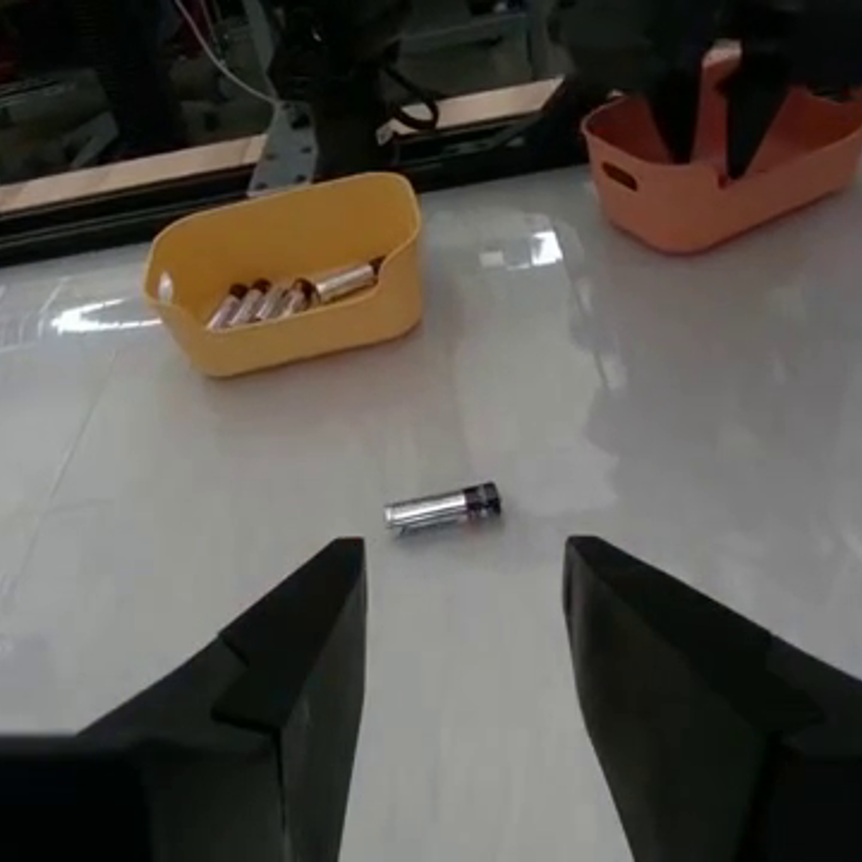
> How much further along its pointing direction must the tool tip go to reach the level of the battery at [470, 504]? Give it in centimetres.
19.7 centimetres
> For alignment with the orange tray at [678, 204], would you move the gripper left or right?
Right
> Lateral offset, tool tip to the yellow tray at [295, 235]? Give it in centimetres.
Left 6.8 centimetres
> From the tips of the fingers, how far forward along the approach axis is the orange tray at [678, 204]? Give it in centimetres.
33.6 centimetres
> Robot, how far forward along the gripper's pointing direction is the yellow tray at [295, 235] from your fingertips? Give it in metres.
0.389 metres
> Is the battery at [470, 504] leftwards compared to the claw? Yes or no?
No
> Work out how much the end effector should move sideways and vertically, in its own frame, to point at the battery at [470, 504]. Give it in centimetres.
Right 2.3 centimetres and down 8.0 centimetres
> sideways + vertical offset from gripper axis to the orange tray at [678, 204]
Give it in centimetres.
Right 14.4 centimetres and up 3.2 centimetres
